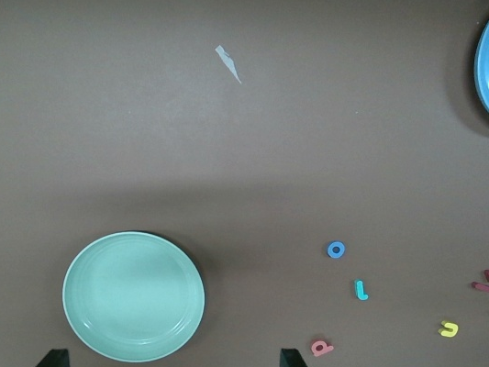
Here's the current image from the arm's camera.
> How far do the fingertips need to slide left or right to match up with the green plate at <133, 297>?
Left 0.084 metres.
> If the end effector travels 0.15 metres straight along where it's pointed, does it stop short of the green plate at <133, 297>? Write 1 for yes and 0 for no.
1
